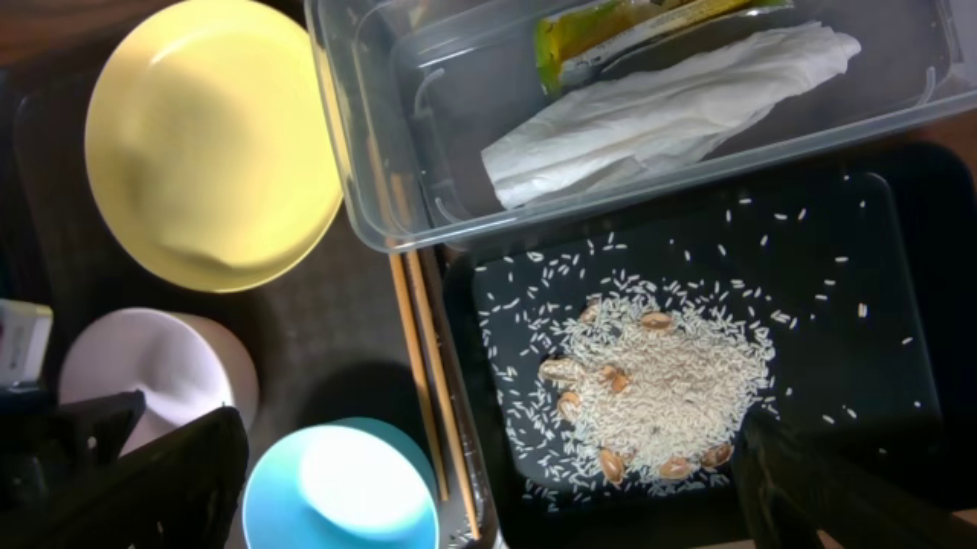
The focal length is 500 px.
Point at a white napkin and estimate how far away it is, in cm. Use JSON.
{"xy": [643, 122], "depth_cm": 26.7}
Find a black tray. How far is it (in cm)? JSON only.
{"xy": [846, 365], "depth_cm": 28.4}
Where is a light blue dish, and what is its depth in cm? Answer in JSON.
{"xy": [341, 482], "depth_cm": 33.2}
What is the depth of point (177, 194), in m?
0.340
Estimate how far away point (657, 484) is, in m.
0.304
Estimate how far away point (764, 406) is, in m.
0.292
